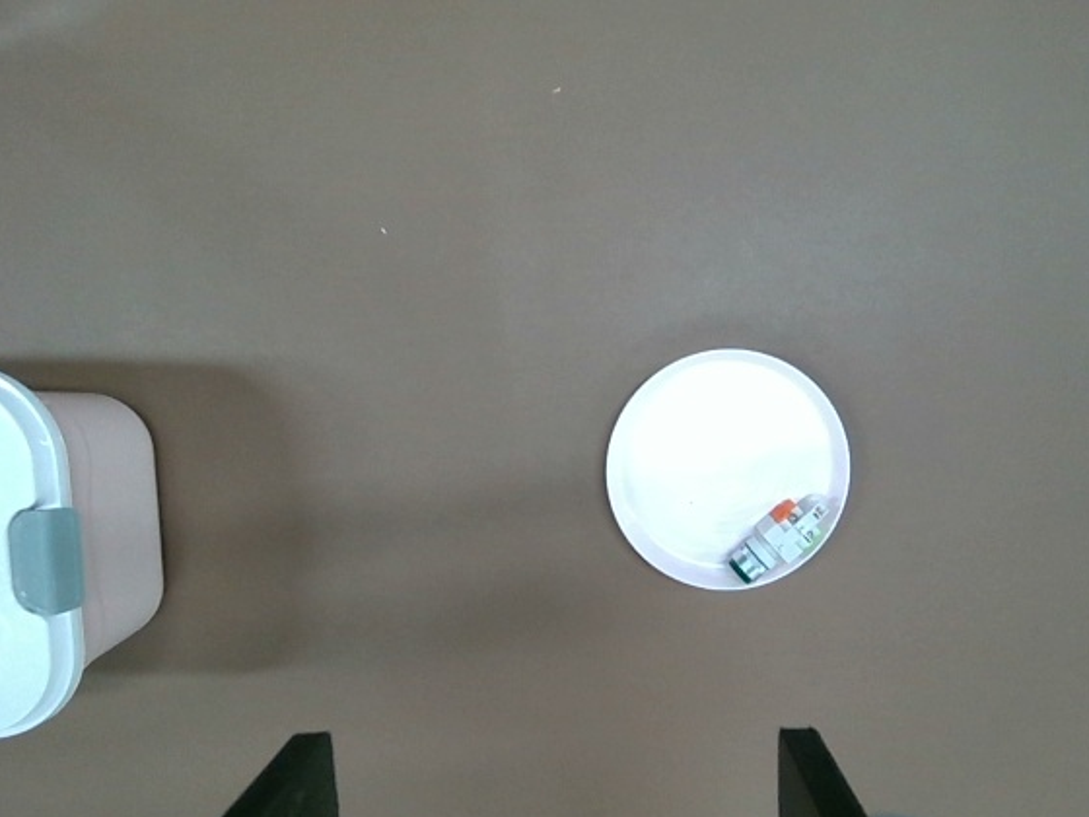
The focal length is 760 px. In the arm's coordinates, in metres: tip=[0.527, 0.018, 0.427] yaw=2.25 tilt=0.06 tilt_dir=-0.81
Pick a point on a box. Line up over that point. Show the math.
Box: pixel (39, 553)
Where the gripper would land: (621, 481)
Gap right in the image ≈ -0.348 m
Gap up in the image ≈ -0.021 m
Image right, in the arm's axes = (cos(yaw), sin(yaw)) = (cos(2.25), sin(2.25)) = (-0.628, 0.778)
Image up, in the arm's axes = (-sin(yaw), cos(yaw)) = (-0.778, -0.628)
Move = gap right × image right + gap up × image up = -0.348 × (-0.628, 0.778) + (-0.021) × (-0.778, -0.628) = (0.235, -0.258) m
New position = tip + move = (0.527, 0.018) + (0.235, -0.258) = (0.762, -0.240) m
Distance to move = √(0.235² + (-0.258)²) = 0.349 m
Already lined up (within 0.02 m)? 0.349 ≥ 0.02, so no
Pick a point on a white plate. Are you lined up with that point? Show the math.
White plate: pixel (691, 438)
Where the gripper would land: (621, 481)
Gap right in the image ≈ 0.054 m
Gap up in the image ≈ 0.031 m
Image right, in the arm's axes = (cos(yaw), sin(yaw)) = (cos(2.25), sin(2.25)) = (-0.628, 0.778)
Image up, in the arm's axes = (-sin(yaw), cos(yaw)) = (-0.778, -0.628)
Move = gap right × image right + gap up × image up = 0.054 × (-0.628, 0.778) + 0.031 × (-0.778, -0.628) = (-0.058, 0.023) m
New position = tip + move = (0.527, 0.018) + (-0.058, 0.023) = (0.469, 0.041) m
Distance to move = √((-0.058)² + 0.023²) = 0.062 m
Lined up (within 0.02 m)? 0.062 ≥ 0.02, so no
